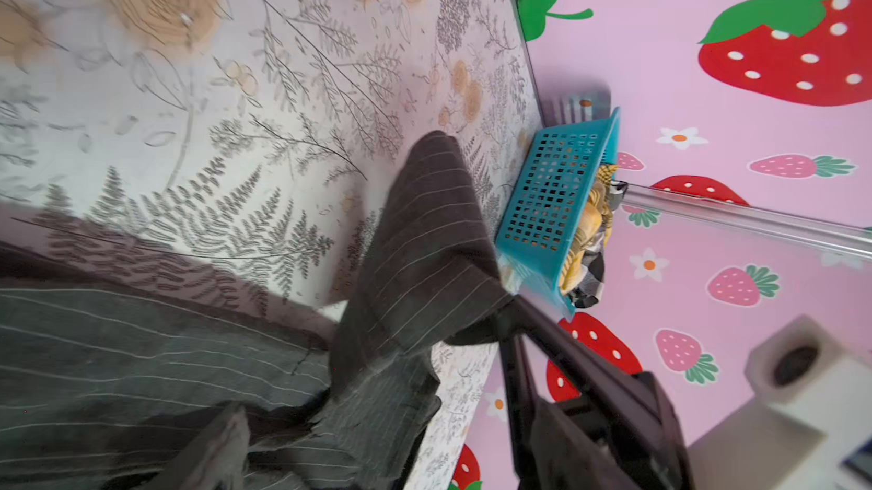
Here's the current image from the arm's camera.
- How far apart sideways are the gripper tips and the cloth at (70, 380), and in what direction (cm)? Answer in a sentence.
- Relative to the jaws, the side-to-side position of the cloth at (70, 380) is 12.7 cm left.
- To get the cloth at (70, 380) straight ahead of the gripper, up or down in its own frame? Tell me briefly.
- It's down in the gripper's frame.
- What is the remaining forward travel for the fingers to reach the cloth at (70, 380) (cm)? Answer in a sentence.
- Ignoring sideways offset, the cloth at (70, 380) is ahead of the fingertips along the approach axis by 3.8 cm.
